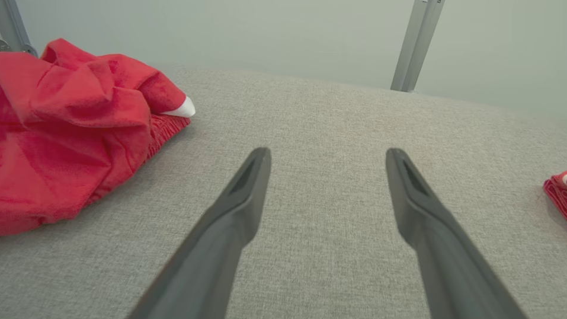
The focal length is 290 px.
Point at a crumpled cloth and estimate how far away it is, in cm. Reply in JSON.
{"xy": [40, 133], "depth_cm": 16.9}
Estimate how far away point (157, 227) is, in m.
0.20
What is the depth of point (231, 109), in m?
0.34
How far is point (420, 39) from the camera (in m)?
0.72
